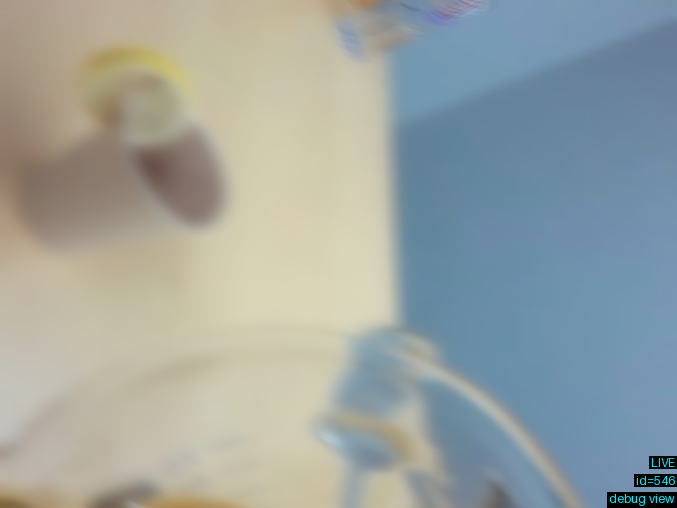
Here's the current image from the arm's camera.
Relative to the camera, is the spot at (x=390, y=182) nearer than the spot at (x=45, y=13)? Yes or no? No
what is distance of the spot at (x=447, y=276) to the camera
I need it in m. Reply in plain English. The depth at the spot at (x=447, y=276) is 2.05 metres.
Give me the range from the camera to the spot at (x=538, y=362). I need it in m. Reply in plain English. Measured from the camera, the spot at (x=538, y=362) is 1.73 metres away.
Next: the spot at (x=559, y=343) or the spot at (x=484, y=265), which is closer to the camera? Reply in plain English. Looking at the spot at (x=559, y=343) and the spot at (x=484, y=265), what sits nearer the lens is the spot at (x=559, y=343).
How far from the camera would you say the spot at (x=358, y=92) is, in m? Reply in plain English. The range from the camera to the spot at (x=358, y=92) is 0.90 metres.
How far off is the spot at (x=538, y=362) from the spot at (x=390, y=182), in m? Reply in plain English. The Euclidean distance from the spot at (x=390, y=182) to the spot at (x=538, y=362) measures 1.03 metres.
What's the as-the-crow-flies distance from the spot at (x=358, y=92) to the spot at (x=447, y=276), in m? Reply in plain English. distance from the spot at (x=358, y=92) to the spot at (x=447, y=276) is roughly 1.23 metres
